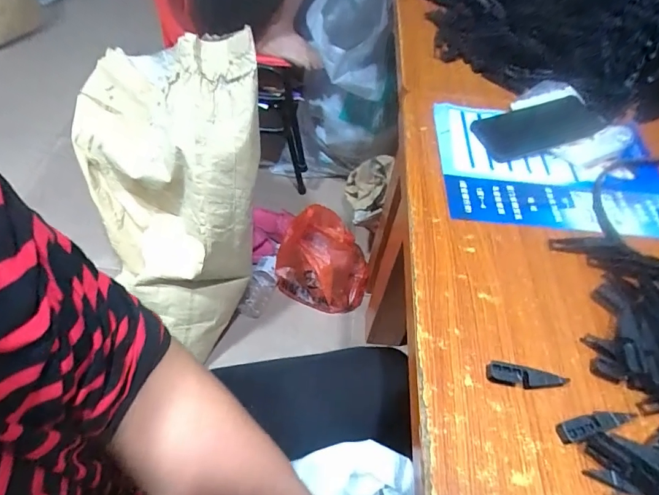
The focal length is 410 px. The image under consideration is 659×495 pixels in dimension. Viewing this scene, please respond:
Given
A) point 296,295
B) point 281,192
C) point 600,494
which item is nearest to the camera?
point 600,494

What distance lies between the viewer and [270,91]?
40.56 inches

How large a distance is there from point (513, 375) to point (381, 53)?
85.4cm

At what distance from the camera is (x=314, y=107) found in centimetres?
111.0

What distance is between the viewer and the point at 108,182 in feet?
2.638

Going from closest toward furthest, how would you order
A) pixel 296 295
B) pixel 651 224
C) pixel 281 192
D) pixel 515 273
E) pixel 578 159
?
pixel 515 273, pixel 651 224, pixel 578 159, pixel 296 295, pixel 281 192

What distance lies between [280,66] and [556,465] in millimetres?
950

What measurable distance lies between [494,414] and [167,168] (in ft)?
1.998

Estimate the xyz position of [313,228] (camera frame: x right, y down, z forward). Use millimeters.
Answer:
(-41, -46, 1029)

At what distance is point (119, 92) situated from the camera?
81.8 cm

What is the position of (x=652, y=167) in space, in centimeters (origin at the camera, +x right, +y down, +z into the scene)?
(42.2, -10.3, 55.3)

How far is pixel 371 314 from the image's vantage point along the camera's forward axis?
991 mm

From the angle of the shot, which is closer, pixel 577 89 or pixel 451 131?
pixel 451 131

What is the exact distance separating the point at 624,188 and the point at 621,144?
0.077m

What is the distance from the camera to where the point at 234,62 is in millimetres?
670

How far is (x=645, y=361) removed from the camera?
1.160 feet

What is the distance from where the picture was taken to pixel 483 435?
323mm

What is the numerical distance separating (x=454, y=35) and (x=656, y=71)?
30.8cm

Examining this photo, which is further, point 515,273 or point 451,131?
point 451,131

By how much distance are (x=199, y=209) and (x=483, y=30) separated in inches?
21.78

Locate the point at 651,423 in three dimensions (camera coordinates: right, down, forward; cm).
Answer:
(26.5, 14.5, 34.0)

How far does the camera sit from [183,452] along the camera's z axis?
0.811 ft

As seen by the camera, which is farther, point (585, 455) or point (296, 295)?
point (296, 295)
